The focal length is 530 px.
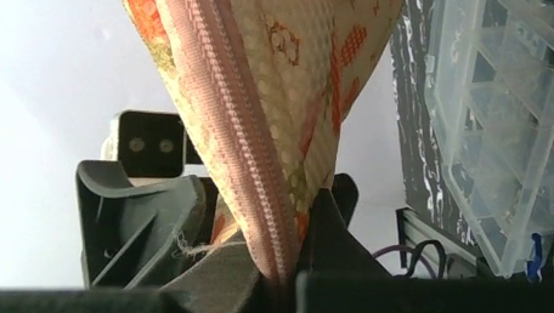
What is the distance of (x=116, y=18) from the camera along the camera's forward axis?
2.526 ft

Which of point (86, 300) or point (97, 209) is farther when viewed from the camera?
point (97, 209)

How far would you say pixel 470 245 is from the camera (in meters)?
0.557

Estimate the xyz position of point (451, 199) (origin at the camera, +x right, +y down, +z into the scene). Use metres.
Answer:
(0.202, 0.050, 0.595)

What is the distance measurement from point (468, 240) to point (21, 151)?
61.8 centimetres

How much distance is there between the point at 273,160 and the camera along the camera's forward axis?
0.317 feet

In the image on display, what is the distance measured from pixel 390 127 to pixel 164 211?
0.627m

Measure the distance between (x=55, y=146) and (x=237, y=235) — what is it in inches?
29.25

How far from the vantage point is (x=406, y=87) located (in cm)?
71.6

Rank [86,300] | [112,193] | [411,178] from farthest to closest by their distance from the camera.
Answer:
[411,178]
[112,193]
[86,300]

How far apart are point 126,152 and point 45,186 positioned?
51.6 cm

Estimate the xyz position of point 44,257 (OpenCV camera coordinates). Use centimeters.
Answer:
(-33.3, 14.5, 79.5)

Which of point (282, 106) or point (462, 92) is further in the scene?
point (462, 92)

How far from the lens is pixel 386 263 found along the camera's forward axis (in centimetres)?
82.3

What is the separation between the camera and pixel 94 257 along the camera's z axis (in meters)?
0.249

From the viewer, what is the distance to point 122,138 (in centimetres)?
32.9

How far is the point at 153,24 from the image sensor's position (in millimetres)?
106

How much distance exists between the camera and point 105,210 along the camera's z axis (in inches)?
10.09

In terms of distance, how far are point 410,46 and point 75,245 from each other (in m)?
0.552

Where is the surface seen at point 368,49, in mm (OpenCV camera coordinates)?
(30, -35, 170)

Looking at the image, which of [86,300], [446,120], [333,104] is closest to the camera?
[86,300]

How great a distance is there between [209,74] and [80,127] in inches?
29.17

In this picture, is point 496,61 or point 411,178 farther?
point 411,178
